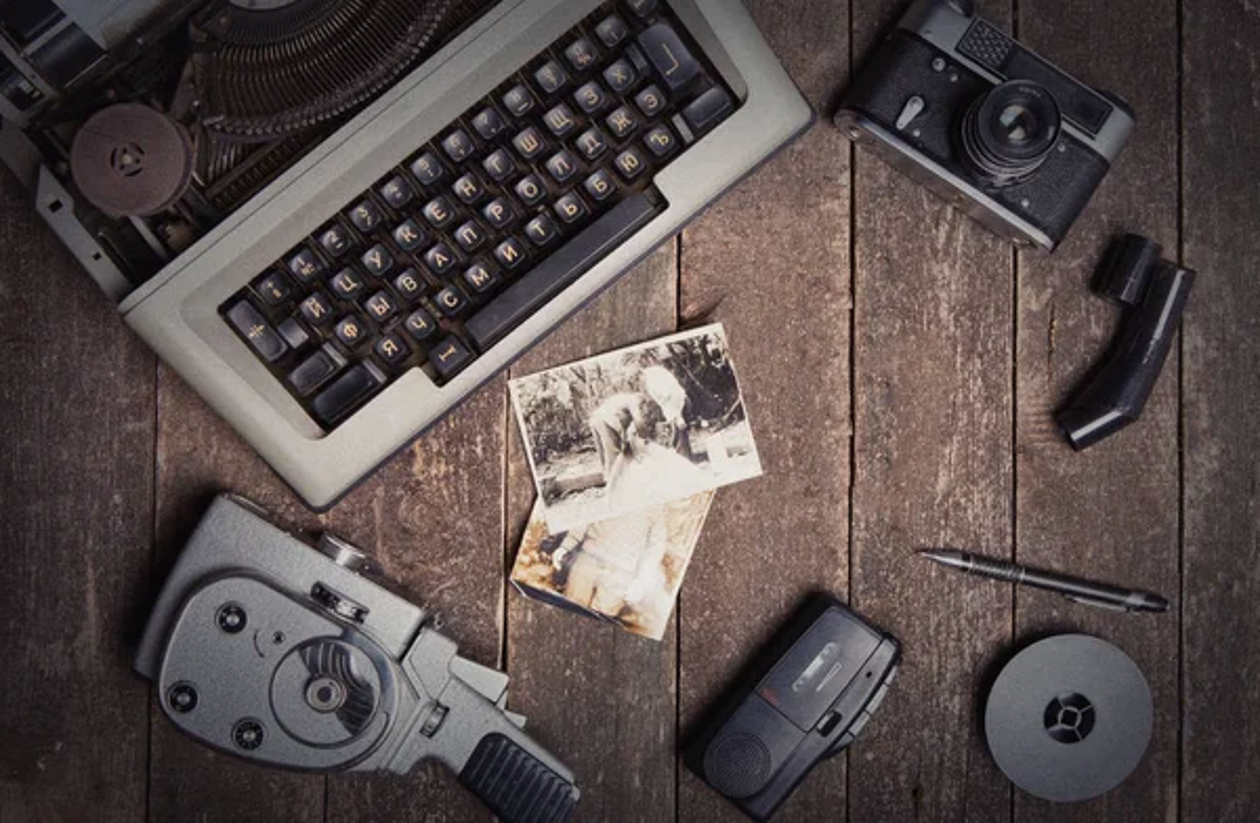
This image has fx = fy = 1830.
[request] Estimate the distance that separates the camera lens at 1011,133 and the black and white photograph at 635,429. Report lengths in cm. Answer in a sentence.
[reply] The Euclidean distance from the camera lens at 1011,133 to the black and white photograph at 635,429 measures 25 cm.
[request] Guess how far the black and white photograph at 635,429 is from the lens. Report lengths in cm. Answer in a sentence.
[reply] By my estimate, the black and white photograph at 635,429 is 100 cm from the camera.
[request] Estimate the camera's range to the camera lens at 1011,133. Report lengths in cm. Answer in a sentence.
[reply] The estimated depth of the camera lens at 1011,133 from the camera is 96 cm.
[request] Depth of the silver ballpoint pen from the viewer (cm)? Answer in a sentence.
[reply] From the lens, the silver ballpoint pen is about 101 cm away.
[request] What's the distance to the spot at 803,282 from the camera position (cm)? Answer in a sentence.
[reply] The spot at 803,282 sits 101 cm from the camera.
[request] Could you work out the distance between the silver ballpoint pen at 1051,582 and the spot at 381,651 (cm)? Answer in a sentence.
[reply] Between the silver ballpoint pen at 1051,582 and the spot at 381,651, the distance is 37 cm.
